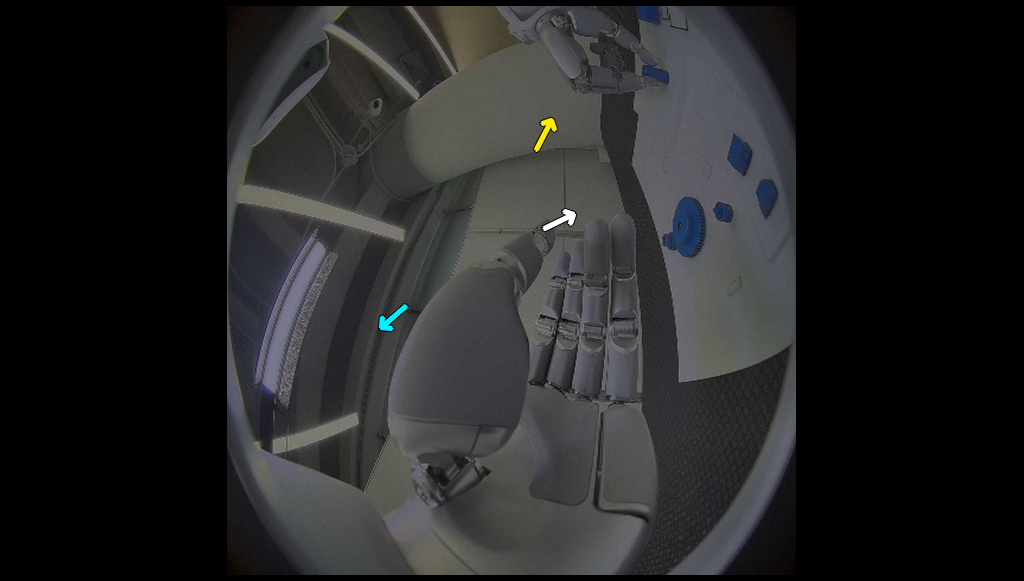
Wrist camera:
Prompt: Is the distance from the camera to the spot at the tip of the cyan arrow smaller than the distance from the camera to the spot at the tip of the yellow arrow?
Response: no

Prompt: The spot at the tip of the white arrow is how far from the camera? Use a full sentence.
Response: Seen from the camera, the spot at the tip of the white arrow lies at a depth of 1.124m.

